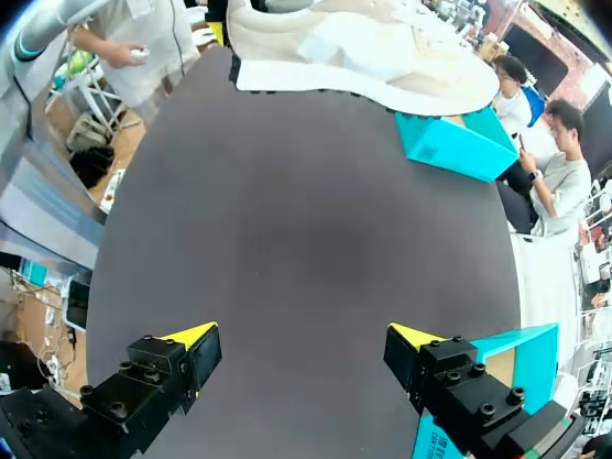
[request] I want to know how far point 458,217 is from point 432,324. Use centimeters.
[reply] 24.9 cm
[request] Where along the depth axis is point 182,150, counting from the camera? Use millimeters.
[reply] 435 mm
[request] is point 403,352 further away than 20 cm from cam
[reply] No
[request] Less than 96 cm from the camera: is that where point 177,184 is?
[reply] Yes
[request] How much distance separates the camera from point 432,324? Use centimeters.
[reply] 34.7 cm
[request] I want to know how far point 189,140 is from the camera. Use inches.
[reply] 17.6 in
